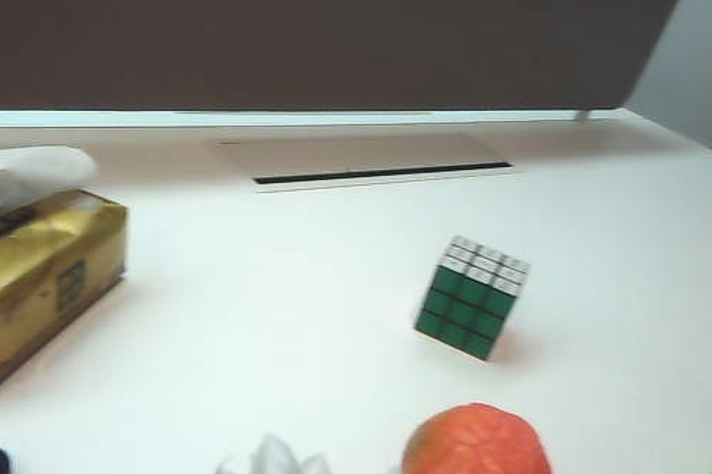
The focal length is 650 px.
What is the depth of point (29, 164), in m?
0.369
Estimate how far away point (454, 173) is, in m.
0.760
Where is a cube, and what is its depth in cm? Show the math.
Pixel: (477, 281)
Endpoints: (449, 343), (492, 249)
Apparent size = √((492 − 449)² + (343 − 249)²) = 103 px
Physical size ≈ 7.7 cm
Distance = focal length × physical size ÷ apparent size = 650 × 7.7 ÷ 103 = 48.6 cm
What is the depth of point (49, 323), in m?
0.376
